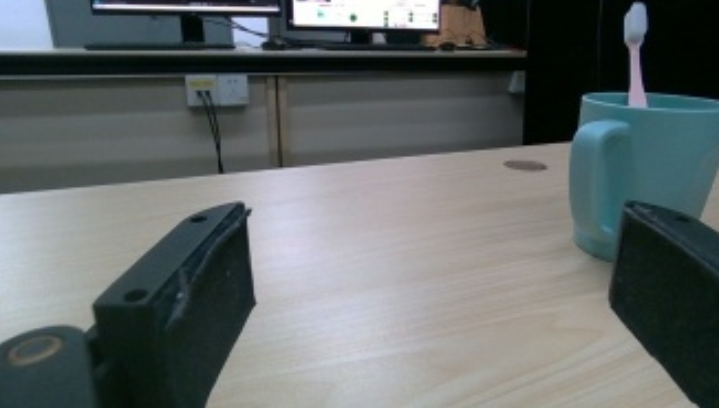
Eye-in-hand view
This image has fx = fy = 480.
Please tell me the depth of the spot at pixel (x=598, y=14) as seen from the camera. (in millimeters) Number only.
Answer:
1249
What's the range from the camera to the spot at pixel (x=709, y=142) in millimeters? Number only.
Answer:
257
How far away does the mug at (x=645, y=170) sit from the point where this was shot in millimeters? Number only.
Answer:
268
camera to the spot at pixel (x=166, y=117) distance pls
(in millimeters) Number only.
Answer:
1335
Tell me the distance between the camera and the spot at pixel (x=598, y=36). (in millimeters) Number only.
Answer:
1236
Estimate the true distance between the mug at (x=645, y=170) and the spot at pixel (x=166, y=117). (in millimeters) Number only.
Answer:
1292
How far back from the lens is the spot at pixel (x=625, y=342) in millimeters? Number only.
Answer:
221
